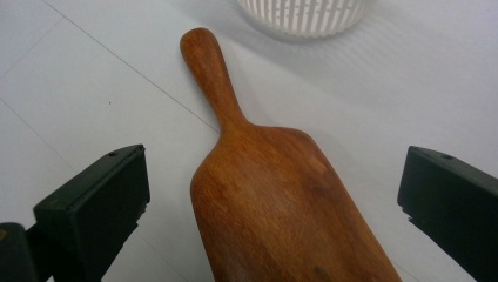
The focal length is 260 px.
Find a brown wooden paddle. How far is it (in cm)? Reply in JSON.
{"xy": [270, 176], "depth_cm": 13.8}
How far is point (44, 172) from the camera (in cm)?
20.2
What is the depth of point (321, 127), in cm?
18.7
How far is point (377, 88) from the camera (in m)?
0.19
